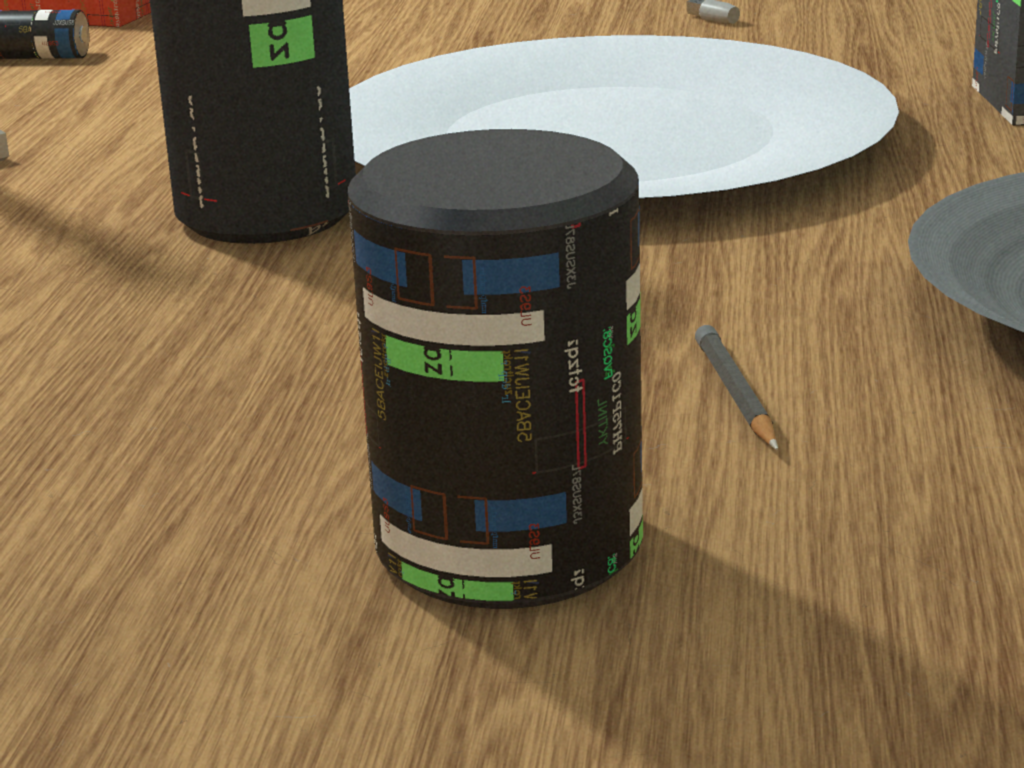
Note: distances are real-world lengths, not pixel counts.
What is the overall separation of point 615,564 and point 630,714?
0.06 metres

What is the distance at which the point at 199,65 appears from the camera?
0.73 m

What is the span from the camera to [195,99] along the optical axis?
2.429ft

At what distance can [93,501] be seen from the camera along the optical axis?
567mm

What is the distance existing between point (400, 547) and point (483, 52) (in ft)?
1.67

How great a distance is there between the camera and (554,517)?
0.49 metres

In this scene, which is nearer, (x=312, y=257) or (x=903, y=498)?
(x=903, y=498)

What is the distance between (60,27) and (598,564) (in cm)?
63.7

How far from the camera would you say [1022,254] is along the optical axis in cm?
70.0

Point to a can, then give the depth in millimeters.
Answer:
(501, 363), 469 millimeters

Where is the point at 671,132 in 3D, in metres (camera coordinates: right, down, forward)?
(0.072, -0.113, 0.868)

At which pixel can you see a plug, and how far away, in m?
(713,11), 1.059 m

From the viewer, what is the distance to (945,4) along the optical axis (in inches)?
42.69

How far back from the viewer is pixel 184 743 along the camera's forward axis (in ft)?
1.48

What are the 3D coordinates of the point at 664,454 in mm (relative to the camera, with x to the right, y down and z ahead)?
(46, 21, 581)

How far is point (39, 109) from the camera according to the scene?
0.96 meters

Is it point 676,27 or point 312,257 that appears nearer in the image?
point 312,257

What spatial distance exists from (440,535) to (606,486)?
0.146 feet

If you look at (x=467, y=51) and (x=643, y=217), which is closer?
(x=643, y=217)
